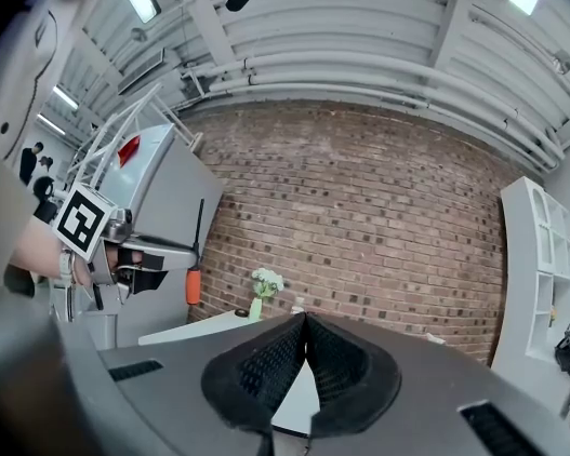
farther item, the spot at pixel (320, 133) vs the screwdriver at (191, 285) = spot at pixel (320, 133)
the spot at pixel (316, 146) distance from lens (cm) = 110.8
depth of the spot at pixel (398, 139) (cm) = 97.4
camera-to-spot at pixel (274, 125) distance (cm) = 126.8
depth reading for the spot at pixel (440, 144) (cm) = 88.0
distance from camera to the spot at pixel (429, 188) (cm) = 82.5
the spot at pixel (356, 174) distance from lens (cm) = 97.6
